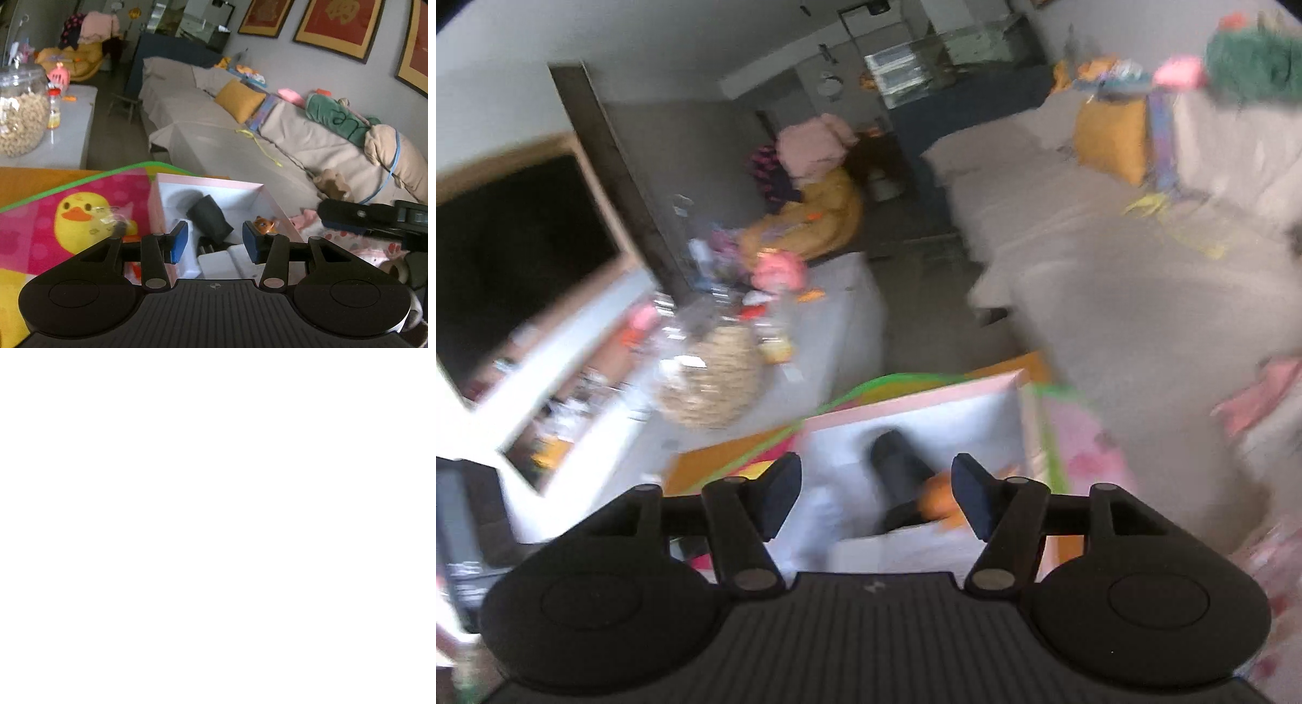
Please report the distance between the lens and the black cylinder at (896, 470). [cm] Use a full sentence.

The distance between the lens and the black cylinder at (896, 470) is 31 centimeters.

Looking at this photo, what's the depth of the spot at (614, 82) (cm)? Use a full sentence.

From the lens, the spot at (614, 82) is about 224 centimeters away.

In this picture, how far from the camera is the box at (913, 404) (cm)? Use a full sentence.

The distance from the camera to the box at (913, 404) is 32 centimeters.

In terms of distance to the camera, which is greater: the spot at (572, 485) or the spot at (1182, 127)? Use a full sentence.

Comparing how far the spot at (572, 485) and the spot at (1182, 127) are from the camera, the farther is the spot at (572, 485).

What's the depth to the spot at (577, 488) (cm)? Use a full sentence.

The estimated depth of the spot at (577, 488) from the camera is 158 centimeters.

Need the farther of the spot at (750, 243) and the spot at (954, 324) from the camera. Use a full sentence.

Between the spot at (750, 243) and the spot at (954, 324), the more distant from the lens is the spot at (750, 243).

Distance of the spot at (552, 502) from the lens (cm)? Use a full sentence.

Measured from the camera, the spot at (552, 502) is 142 centimeters away.

